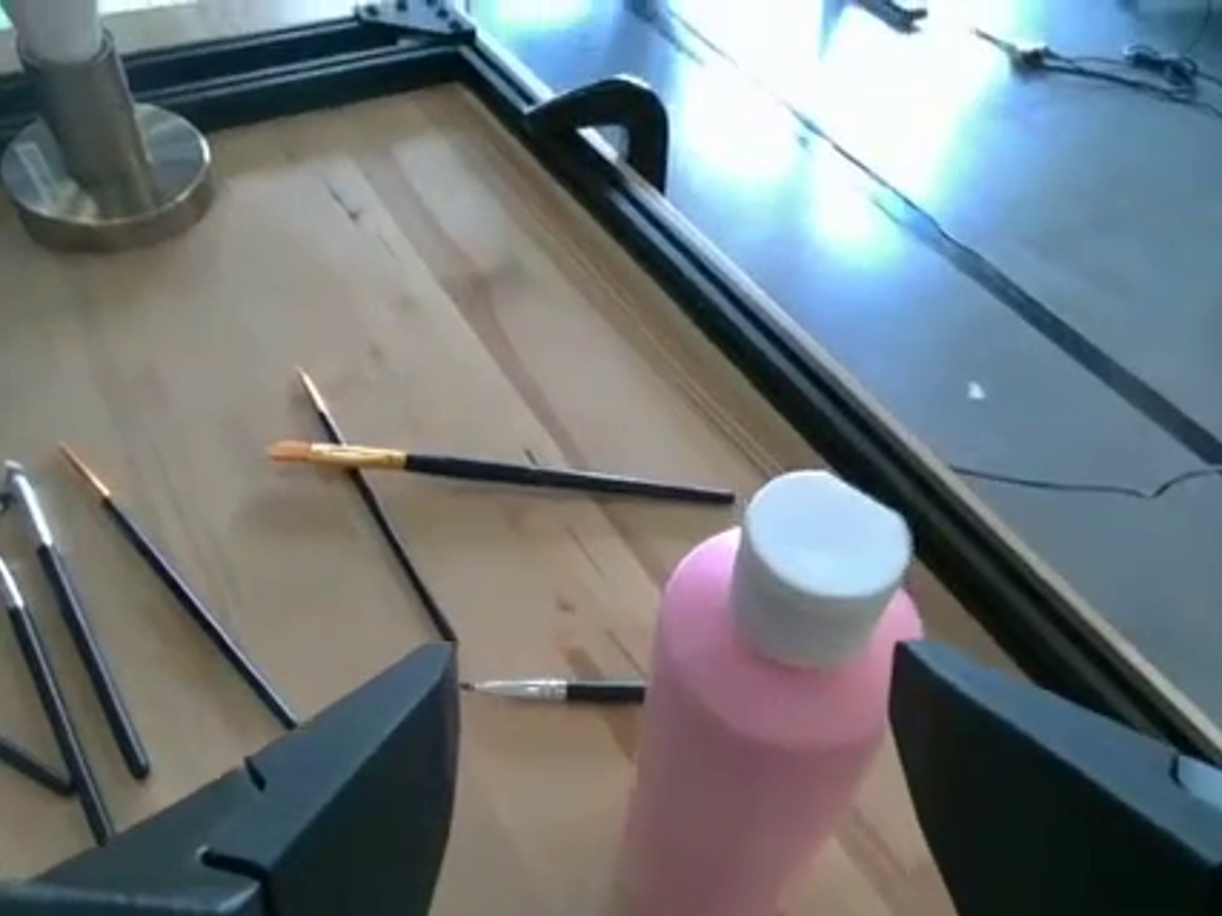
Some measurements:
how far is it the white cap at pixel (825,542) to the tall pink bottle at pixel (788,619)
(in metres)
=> 0.014 meters
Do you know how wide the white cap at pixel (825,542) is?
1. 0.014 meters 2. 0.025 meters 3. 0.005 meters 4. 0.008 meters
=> 2
